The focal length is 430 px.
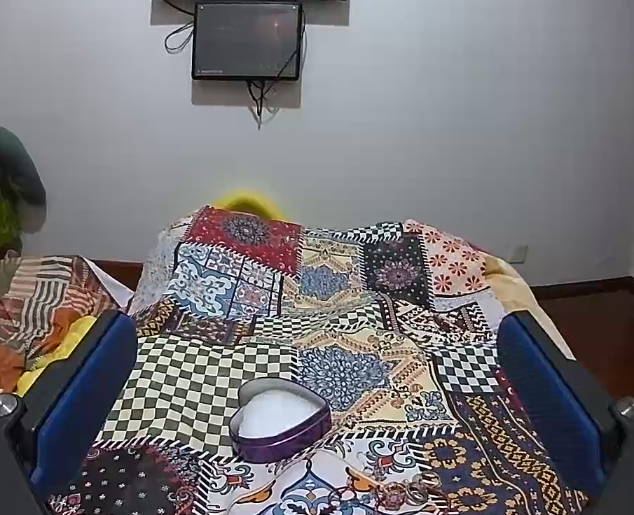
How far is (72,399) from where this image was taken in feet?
0.268

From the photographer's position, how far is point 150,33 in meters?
1.388

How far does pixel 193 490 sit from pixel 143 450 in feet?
0.226

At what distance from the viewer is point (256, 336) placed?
24.03 inches

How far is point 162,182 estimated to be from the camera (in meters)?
1.611

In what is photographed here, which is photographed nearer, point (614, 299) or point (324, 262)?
point (324, 262)

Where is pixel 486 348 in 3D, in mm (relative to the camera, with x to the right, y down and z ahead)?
(238, 135, 570)

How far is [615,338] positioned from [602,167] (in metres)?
0.816

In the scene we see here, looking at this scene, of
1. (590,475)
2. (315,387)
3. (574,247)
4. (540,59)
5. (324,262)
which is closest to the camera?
(590,475)

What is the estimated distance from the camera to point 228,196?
5.421ft

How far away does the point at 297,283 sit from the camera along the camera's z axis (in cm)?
86.6

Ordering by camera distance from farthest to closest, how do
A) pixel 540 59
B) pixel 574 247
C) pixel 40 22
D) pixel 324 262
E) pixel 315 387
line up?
1. pixel 574 247
2. pixel 540 59
3. pixel 40 22
4. pixel 324 262
5. pixel 315 387

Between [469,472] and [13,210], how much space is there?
1.894m

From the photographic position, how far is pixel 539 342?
0.097m

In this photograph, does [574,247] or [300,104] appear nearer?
[300,104]

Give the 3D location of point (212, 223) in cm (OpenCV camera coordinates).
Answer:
(-23.1, -7.2, 93.6)

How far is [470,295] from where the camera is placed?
0.857 meters

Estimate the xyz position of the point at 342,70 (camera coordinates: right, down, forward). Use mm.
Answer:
(98, -695, 1499)

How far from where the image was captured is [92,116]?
4.867 ft

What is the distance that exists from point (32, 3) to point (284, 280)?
160.6cm

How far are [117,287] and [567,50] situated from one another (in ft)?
6.455
